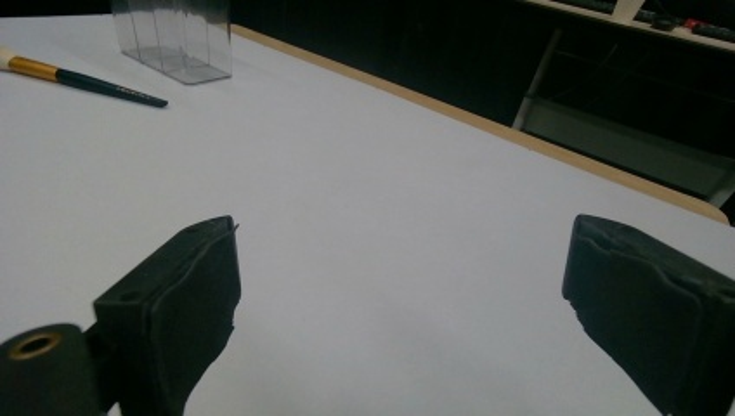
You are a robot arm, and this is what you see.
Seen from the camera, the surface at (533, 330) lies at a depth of 211 millimeters.
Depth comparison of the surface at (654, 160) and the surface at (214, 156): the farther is the surface at (654, 160).
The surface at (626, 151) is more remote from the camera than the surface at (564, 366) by 1347 millimeters.
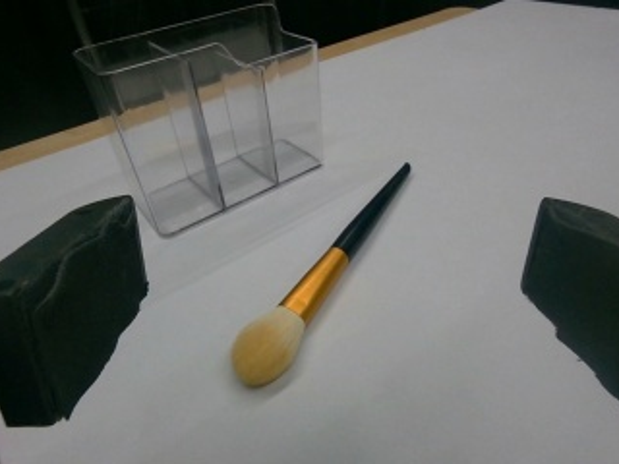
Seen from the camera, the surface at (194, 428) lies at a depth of 161 millimeters.
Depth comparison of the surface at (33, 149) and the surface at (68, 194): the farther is the surface at (33, 149).
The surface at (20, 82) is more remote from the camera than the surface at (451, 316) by 1202 millimeters.
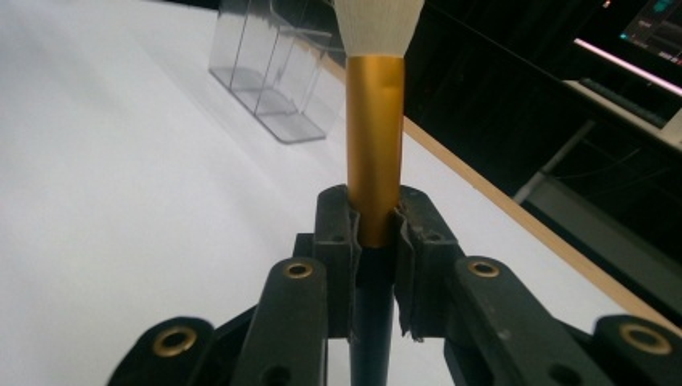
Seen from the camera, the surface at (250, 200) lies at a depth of 230 millimeters.
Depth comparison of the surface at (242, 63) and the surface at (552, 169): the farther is the surface at (552, 169).
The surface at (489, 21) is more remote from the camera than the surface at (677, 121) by 486 millimeters.
